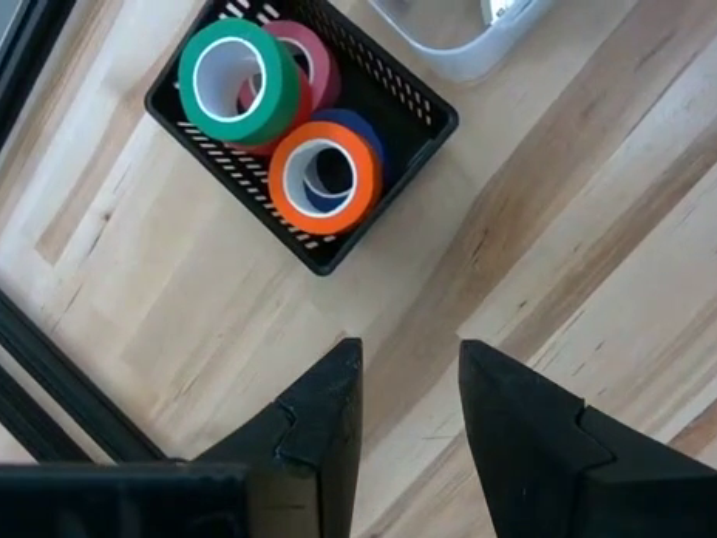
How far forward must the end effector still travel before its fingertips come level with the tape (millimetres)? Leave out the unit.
170
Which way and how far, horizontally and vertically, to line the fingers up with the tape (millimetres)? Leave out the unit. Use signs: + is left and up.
+57, +53
